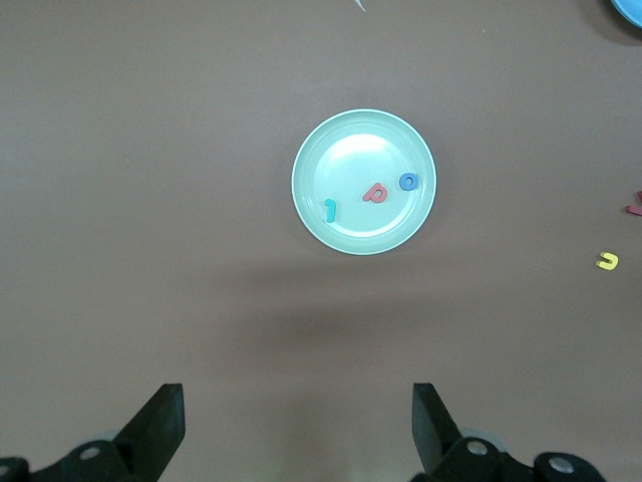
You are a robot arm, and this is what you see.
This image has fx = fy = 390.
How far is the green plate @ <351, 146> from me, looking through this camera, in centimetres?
Looks like 54.0 centimetres.
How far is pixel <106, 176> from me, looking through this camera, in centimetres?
Looks like 56.1 centimetres.
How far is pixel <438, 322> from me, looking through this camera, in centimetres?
Looks like 59.3 centimetres.
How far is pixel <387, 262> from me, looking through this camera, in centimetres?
Looks like 57.7 centimetres.
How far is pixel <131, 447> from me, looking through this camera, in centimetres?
Looks like 11.3 centimetres.
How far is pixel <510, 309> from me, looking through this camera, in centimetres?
Looks like 58.7 centimetres.
